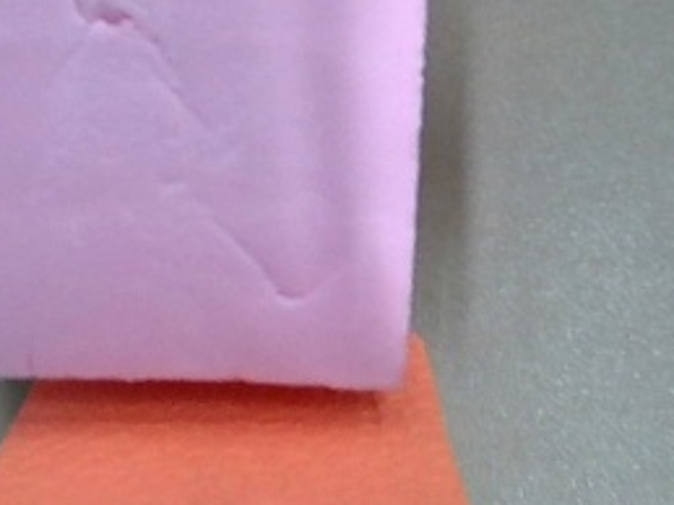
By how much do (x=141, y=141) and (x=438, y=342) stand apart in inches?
3.40

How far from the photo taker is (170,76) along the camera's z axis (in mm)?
120

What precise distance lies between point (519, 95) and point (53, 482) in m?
0.102

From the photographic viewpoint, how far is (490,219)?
18.4 centimetres

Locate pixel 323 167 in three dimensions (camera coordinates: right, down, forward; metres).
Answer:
(-0.002, -0.011, 0.123)

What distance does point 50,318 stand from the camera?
12.8cm

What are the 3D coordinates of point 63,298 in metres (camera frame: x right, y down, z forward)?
(-0.035, 0.006, 0.127)

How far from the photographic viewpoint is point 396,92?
121 mm

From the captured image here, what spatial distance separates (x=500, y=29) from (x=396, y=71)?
0.200 feet

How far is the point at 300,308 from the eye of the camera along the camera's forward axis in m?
0.128

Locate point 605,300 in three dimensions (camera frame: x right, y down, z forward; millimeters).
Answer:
(49, 8, 188)

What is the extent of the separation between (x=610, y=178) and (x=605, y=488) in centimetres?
6.1

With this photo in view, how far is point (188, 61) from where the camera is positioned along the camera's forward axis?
12.0cm

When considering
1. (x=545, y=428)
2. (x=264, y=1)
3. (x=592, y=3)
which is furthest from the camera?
(x=545, y=428)

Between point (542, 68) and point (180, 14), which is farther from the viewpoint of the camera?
point (542, 68)

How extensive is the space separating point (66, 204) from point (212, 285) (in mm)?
21

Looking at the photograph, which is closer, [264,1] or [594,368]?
[264,1]

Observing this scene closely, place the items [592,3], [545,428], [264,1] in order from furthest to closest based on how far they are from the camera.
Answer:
1. [545,428]
2. [592,3]
3. [264,1]

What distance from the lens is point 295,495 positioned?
124 mm

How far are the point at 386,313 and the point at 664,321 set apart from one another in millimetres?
82

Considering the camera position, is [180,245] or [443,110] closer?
[180,245]

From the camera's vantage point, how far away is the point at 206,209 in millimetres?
124

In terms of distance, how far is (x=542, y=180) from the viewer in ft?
0.597
